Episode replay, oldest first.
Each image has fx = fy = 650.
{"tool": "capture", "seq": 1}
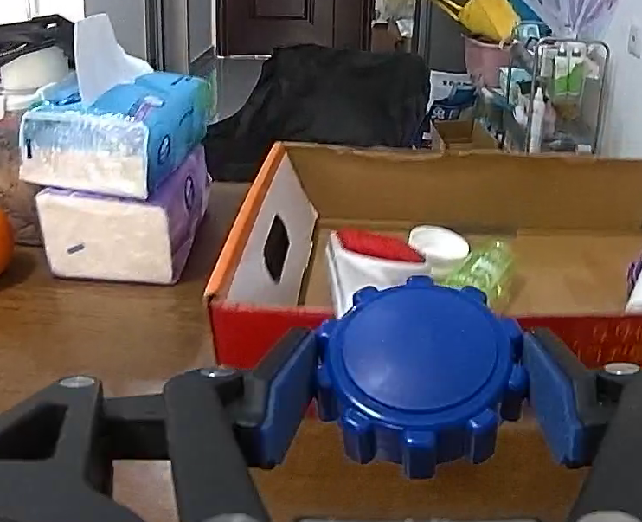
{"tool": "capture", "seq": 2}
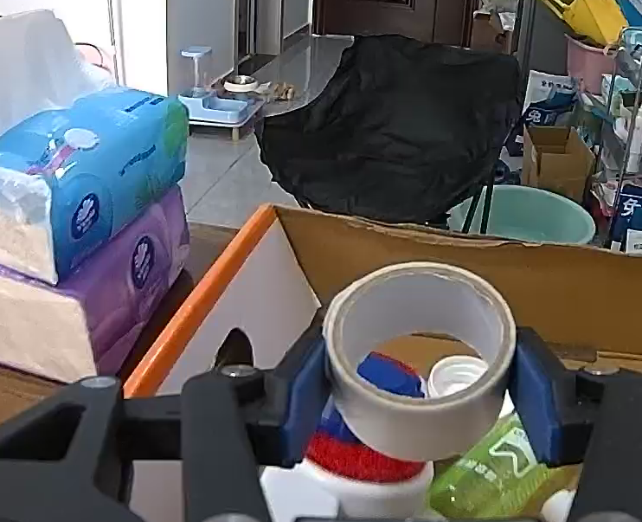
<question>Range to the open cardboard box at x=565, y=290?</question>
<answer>Around 32.9 cm.</answer>
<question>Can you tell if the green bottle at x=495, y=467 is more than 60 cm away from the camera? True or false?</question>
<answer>False.</answer>
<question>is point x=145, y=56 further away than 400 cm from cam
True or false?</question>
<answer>False.</answer>
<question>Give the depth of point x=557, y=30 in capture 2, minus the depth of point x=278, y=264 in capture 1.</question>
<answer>209.5 cm.</answer>
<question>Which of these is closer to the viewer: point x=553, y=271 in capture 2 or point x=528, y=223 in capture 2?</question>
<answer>Point x=553, y=271 in capture 2.</answer>
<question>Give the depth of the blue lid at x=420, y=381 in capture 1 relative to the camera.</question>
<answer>Around 14.0 cm.</answer>
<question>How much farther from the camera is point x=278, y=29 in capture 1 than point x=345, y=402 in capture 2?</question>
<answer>437.6 cm.</answer>
